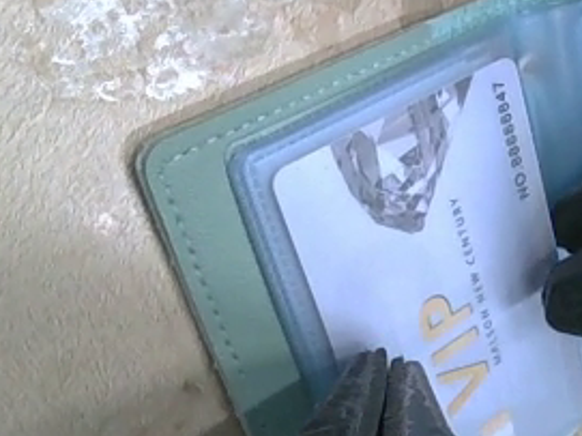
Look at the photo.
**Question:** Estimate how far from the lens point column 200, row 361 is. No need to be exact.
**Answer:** Its depth is about 14 cm.

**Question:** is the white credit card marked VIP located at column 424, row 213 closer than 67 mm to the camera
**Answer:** No.

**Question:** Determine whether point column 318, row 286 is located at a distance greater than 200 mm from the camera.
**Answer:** No.

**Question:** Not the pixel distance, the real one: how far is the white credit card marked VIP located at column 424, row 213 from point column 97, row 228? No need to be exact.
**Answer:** 6 cm

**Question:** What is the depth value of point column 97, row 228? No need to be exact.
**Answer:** The depth is 13 cm.

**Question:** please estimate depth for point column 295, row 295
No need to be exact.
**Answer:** Around 14 cm.

